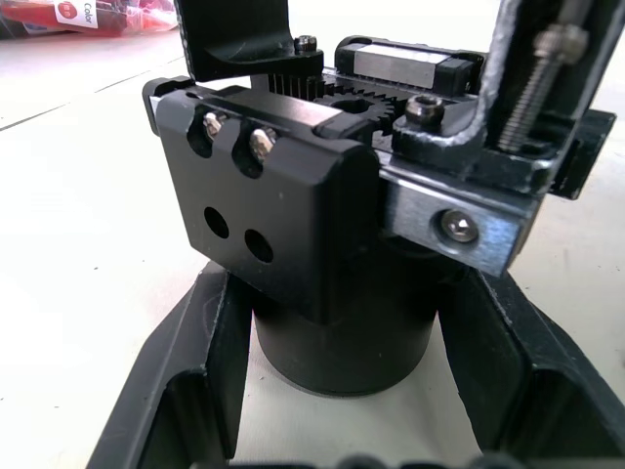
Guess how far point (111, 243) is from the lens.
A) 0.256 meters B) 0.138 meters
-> B) 0.138 meters
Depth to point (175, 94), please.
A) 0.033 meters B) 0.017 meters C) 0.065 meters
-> C) 0.065 meters
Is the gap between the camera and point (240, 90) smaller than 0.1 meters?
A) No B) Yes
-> B) Yes
